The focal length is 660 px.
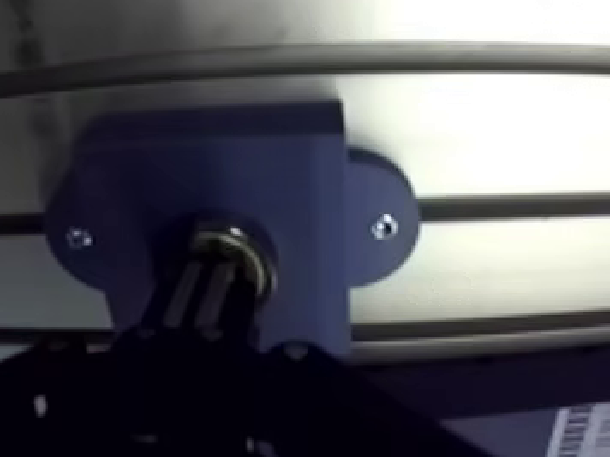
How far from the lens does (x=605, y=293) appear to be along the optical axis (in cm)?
22.1

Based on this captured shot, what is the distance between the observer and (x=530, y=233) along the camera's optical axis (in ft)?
0.686

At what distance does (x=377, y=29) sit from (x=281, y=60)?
29mm

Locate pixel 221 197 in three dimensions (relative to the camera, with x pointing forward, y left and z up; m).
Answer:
(0.176, 0.022, 0.008)

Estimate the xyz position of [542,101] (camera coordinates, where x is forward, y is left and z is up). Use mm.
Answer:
(185, -71, 38)

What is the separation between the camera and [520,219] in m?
0.207

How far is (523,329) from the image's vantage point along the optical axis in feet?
0.769

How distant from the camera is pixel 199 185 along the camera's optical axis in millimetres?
175

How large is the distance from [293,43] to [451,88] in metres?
0.047

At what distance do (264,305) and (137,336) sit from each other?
0.056 metres

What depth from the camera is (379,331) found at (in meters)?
0.236

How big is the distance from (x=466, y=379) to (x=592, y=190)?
0.266 feet

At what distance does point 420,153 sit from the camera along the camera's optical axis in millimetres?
195

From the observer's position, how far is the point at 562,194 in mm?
208

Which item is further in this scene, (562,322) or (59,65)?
(562,322)

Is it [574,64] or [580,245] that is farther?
[580,245]

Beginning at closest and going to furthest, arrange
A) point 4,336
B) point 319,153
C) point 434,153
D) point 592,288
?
point 319,153, point 434,153, point 592,288, point 4,336

